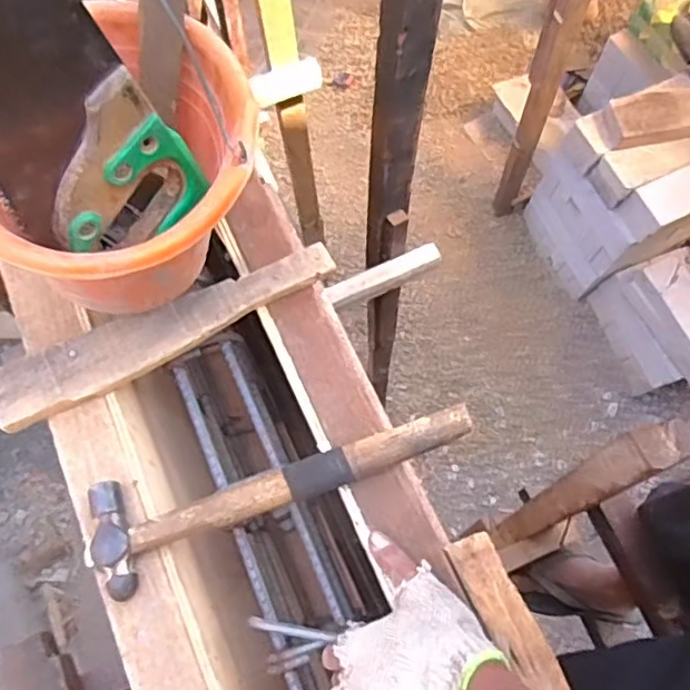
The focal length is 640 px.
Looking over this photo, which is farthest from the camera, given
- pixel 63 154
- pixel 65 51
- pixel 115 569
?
pixel 115 569

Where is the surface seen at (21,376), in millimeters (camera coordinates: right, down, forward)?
(-294, 28, 588)

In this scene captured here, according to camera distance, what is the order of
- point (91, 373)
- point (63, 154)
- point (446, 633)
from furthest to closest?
point (91, 373), point (446, 633), point (63, 154)

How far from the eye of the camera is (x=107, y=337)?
595 millimetres

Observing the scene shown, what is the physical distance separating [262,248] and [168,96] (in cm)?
16.1

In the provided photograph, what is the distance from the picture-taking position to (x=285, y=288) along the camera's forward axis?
0.600 metres

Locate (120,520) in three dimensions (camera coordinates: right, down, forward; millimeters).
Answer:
(-189, 147, 548)

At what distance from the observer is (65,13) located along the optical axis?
36.9 centimetres

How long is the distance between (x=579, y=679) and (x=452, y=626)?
0.308m

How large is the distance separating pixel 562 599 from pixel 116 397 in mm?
900

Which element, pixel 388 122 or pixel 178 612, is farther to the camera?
pixel 388 122

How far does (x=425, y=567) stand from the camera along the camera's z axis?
0.513 metres

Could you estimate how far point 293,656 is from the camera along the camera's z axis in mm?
557

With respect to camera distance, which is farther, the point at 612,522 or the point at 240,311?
the point at 612,522

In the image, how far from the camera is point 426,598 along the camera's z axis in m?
0.495

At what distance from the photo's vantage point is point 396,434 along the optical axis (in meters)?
0.542

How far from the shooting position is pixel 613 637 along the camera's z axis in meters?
1.155

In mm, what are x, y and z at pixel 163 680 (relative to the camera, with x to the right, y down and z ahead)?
(-147, 271, 531)

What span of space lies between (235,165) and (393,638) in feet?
1.205

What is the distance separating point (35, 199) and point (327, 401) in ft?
0.936

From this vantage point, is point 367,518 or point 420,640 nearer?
point 420,640

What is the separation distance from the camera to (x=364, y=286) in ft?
4.308

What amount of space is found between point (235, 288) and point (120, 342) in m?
0.115
